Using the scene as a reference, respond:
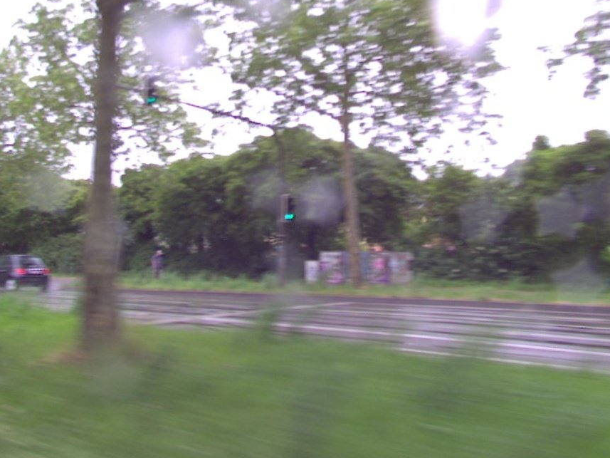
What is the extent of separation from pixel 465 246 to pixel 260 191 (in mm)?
9051

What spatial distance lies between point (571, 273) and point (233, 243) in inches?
597

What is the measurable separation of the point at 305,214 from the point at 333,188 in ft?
5.79

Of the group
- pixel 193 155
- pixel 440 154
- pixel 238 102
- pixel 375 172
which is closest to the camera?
pixel 440 154

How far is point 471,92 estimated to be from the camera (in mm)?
19580

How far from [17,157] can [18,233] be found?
12.4 m

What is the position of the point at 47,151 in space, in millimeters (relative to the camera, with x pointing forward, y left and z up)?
(31706, 11558, 3386)

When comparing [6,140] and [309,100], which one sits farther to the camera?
[6,140]

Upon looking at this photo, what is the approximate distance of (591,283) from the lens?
24.4m

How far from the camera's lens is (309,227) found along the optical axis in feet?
94.8

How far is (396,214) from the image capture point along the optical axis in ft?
96.9

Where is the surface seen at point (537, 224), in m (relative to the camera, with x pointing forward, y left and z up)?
(25.05, -8.16, 0.16)

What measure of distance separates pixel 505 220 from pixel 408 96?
7480 millimetres

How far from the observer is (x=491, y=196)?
87.1 feet

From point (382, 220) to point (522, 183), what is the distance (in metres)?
5.97

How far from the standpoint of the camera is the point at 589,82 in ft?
62.9

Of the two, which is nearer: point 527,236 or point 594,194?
point 594,194

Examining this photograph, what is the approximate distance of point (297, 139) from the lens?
2496 cm

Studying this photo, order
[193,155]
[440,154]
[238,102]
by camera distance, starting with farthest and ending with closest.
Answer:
[193,155] > [238,102] > [440,154]

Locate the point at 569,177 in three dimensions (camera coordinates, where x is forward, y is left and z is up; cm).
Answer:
(2389, -884, 169)

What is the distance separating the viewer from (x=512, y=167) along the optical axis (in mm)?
27887

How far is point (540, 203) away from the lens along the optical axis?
24606mm

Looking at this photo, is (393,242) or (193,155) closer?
(393,242)
